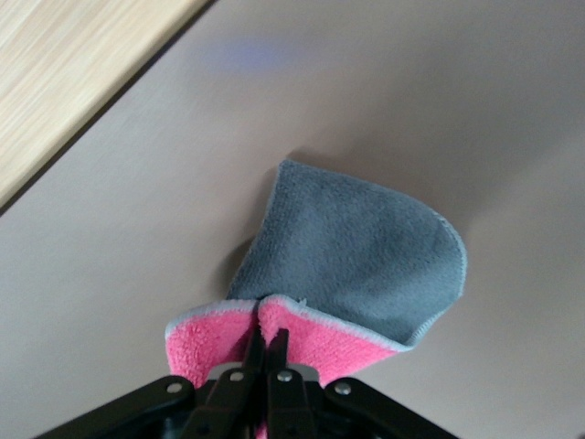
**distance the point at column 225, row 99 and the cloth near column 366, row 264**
10.9cm

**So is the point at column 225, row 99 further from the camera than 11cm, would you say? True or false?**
True

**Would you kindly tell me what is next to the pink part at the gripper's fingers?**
The blue-grey part of the same fabric is right next to the pink part.

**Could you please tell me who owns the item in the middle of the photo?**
I'm afraid the photo can't show who owns it.

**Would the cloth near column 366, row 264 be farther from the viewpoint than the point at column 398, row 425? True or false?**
True

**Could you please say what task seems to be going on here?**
The gripper seems to be picking up or handling a two-toned cloth.

